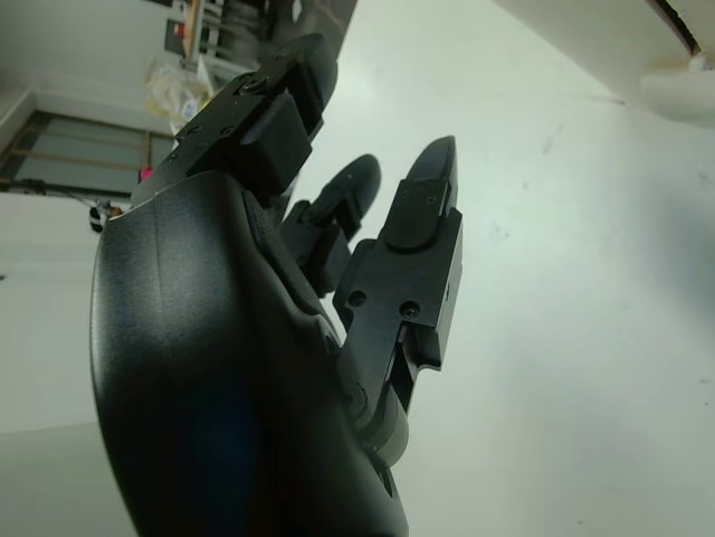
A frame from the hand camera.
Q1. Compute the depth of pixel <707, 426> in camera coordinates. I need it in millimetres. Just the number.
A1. 155

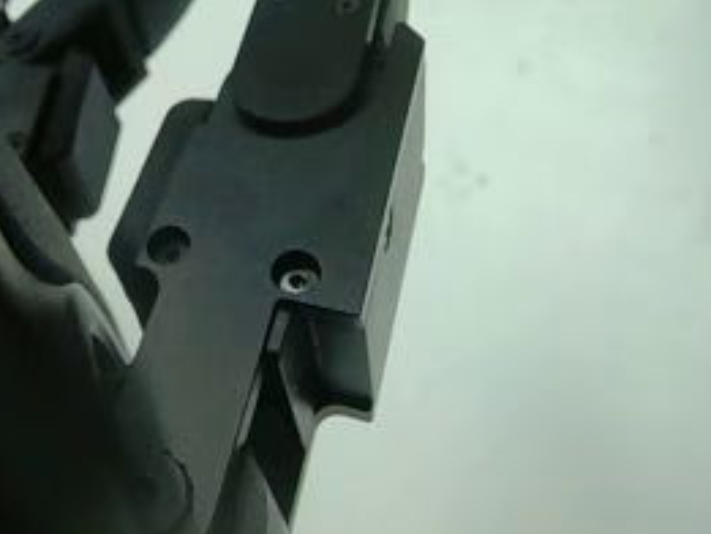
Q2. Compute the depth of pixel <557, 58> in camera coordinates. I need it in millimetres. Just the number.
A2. 255

